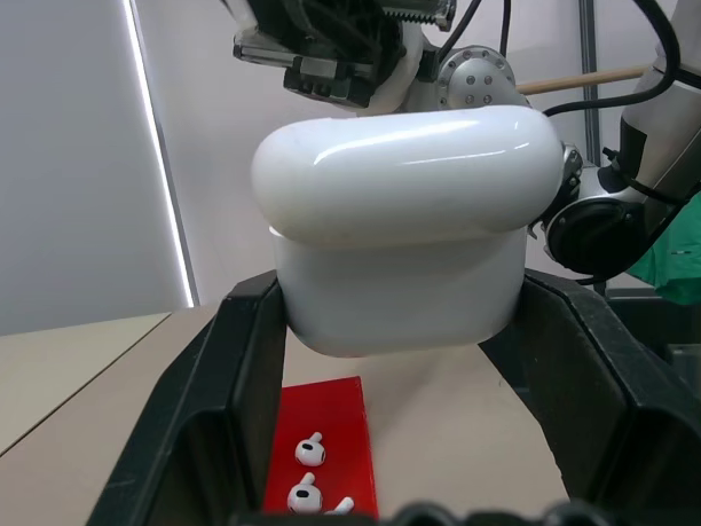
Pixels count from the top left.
Prompt: Range to the spot at (562, 214) in m? Format: JSON
Response: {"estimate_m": 0.331}

Prompt: Identify the one closer to the camera: the spot at (419, 312) or the spot at (648, 455). Format: JSON
Response: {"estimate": "spot at (648, 455)"}

Prompt: How far would I have to move to get from the spot at (562, 214) to the spot at (256, 282) in a straight line in m? Format: JSON
Response: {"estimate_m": 0.301}

Prompt: What's the distance from my viewpoint to the spot at (474, 175) in m? Format: JSON
Response: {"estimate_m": 0.069}

Prompt: Checking: how far is the spot at (256, 282) from my camera right now in m? Format: JSON
Response: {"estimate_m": 0.092}

Prompt: Find the distance between the spot at (648, 455) and the spot at (419, 312). (Unit: m) Format: JSON
Response: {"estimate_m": 0.042}

Prompt: Which is further into the scene, the spot at (690, 28) or the spot at (307, 170)? Format: JSON
Response: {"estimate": "spot at (690, 28)"}

Prompt: What's the as-the-crow-flies distance from the spot at (474, 175) to the spot at (307, 170) in m? Format: JSON
Response: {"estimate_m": 0.026}

